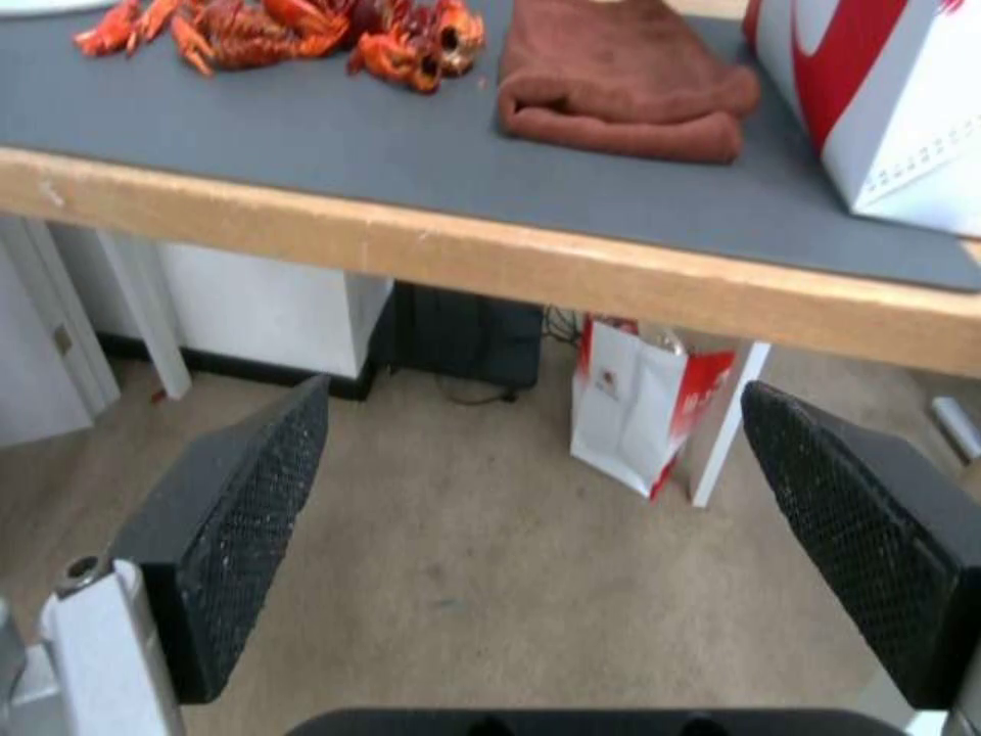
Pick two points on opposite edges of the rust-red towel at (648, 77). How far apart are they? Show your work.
Actual size ≈ 16.0 cm
Opposite edges: (501, 64), (758, 88)
Size in the image = √((758 − 501)² + (88 − 64)²) = 258 px
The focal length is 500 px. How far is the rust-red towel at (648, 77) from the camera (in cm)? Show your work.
Distance from the camera = focal length × actual size / size in the image = 500 × 16.0 / 258 = 31.0 cm
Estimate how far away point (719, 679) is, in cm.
89.7
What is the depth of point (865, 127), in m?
0.23
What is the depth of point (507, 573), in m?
1.00
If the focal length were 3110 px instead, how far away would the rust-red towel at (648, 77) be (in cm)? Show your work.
Distance from the camera = focal length × actual size / size in the image = 3110 × 16.0 / 258 = 192.9 cm
